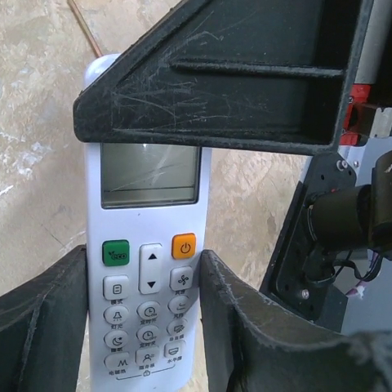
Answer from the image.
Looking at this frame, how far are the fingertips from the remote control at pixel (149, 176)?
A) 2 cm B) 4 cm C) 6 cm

B

